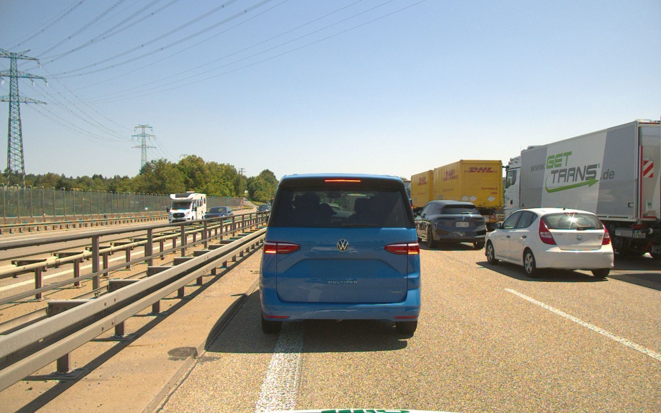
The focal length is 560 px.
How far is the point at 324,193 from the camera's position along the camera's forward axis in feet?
20.1

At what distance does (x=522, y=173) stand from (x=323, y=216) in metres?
17.8

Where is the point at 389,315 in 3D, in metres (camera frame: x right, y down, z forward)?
(0.57, 1.15, 5.97)

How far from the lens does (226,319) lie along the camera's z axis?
23.5 ft

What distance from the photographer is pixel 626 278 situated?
1202cm

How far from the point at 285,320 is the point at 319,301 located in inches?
16.2

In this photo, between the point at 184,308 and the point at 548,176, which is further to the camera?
the point at 548,176

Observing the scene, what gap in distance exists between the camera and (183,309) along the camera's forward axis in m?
7.76

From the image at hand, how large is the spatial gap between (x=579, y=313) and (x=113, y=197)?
6311 centimetres

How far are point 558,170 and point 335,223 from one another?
14897 millimetres

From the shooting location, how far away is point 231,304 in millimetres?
8106

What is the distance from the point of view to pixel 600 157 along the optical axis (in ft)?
53.3

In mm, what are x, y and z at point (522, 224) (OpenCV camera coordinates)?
(4516, 500, 13481)

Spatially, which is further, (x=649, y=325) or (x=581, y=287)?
(x=581, y=287)

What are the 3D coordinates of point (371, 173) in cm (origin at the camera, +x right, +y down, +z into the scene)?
(42, -34, 660)

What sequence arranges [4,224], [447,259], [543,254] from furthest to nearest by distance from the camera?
[4,224] > [447,259] > [543,254]

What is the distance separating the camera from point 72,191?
54.0 m

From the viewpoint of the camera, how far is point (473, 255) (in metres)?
17.4

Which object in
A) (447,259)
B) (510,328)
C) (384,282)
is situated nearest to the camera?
(384,282)

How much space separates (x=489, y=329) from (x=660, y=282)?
653 cm

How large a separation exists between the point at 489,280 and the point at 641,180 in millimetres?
5496

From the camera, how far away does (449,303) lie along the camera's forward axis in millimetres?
8919

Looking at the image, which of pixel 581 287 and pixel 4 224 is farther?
pixel 4 224
